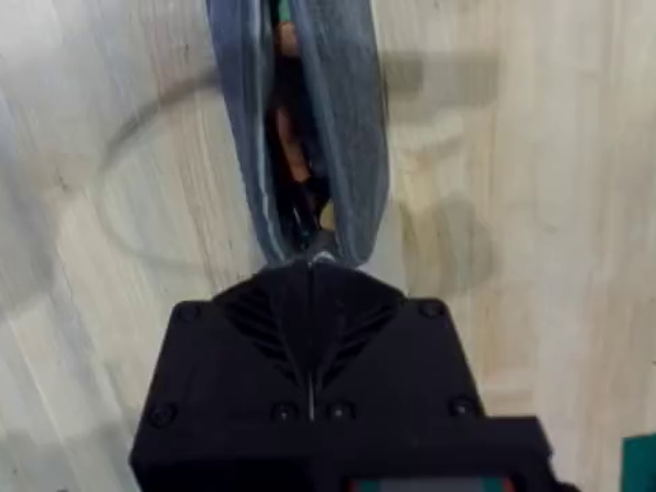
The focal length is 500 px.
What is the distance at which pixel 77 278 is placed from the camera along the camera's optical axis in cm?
33.4

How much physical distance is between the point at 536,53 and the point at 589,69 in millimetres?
36

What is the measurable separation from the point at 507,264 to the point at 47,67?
32.1cm

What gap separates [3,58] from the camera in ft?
0.922

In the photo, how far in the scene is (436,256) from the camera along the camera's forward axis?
1.144ft

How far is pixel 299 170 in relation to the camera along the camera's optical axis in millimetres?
285

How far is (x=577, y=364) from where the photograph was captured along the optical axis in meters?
0.391

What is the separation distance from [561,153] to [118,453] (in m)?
0.393

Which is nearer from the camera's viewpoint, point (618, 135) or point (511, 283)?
point (618, 135)

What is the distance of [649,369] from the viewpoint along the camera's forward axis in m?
0.398

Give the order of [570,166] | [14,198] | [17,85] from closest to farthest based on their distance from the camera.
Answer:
[17,85] < [14,198] < [570,166]

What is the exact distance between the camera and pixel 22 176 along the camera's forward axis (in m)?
0.307

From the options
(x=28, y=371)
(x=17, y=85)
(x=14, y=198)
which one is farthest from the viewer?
(x=28, y=371)

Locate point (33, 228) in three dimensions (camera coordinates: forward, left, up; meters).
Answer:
(0.319, 0.193, 0.011)

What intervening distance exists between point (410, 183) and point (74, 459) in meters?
0.338

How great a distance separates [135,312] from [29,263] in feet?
0.253

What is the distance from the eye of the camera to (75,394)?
0.369 metres

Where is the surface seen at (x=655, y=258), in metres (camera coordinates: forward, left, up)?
(0.363, -0.231, -0.009)

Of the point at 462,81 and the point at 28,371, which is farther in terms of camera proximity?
the point at 28,371

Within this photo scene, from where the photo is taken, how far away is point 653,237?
35.6 cm

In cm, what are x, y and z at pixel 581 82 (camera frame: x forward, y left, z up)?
(31.4, -15.6, 10.1)

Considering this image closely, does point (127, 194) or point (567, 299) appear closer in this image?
point (127, 194)

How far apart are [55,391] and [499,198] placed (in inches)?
13.73
